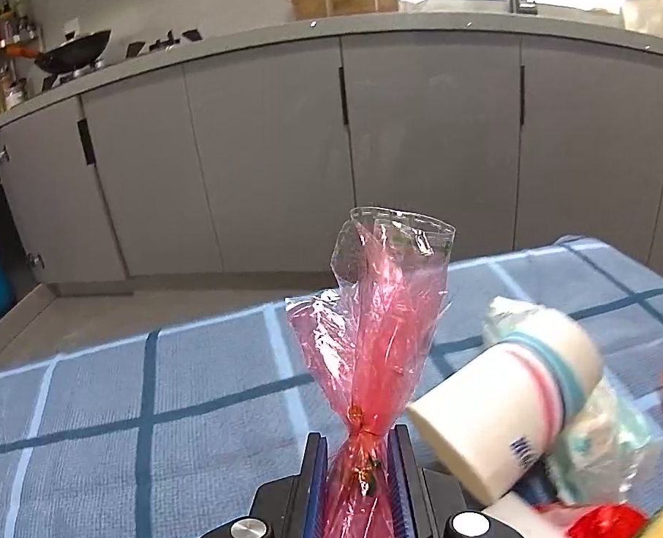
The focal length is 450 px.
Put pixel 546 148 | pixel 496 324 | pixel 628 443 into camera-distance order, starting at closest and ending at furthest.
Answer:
pixel 628 443
pixel 496 324
pixel 546 148

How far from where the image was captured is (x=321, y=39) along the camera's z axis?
101.3 cm

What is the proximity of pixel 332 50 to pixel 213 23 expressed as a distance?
0.81m

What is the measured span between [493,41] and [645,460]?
1.01 metres

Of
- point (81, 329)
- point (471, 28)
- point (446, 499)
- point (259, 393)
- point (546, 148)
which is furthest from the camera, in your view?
point (81, 329)

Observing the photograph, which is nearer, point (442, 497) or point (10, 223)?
point (442, 497)

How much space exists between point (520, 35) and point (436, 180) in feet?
1.45

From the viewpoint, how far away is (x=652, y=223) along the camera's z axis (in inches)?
40.64

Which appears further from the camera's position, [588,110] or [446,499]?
[588,110]

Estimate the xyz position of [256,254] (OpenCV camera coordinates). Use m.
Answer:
(-0.223, -0.046, 1.346)

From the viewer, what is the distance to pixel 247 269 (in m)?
1.38

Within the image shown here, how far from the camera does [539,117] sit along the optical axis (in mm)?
993

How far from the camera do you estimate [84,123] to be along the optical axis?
1.23 meters

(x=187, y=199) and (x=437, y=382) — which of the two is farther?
(x=187, y=199)

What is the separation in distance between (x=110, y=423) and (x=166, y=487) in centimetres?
8.3

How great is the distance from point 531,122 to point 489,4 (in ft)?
2.17

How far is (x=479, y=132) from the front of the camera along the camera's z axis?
104.8 centimetres

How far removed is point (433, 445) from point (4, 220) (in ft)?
6.20

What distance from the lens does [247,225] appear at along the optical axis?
1.30m

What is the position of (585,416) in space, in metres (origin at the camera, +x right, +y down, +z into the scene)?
(0.130, 0.072, 0.196)

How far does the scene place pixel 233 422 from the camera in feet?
0.90

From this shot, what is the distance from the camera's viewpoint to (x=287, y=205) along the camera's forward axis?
1.25 m

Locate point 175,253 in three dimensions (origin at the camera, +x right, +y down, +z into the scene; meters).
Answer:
(-0.500, -0.058, 1.400)
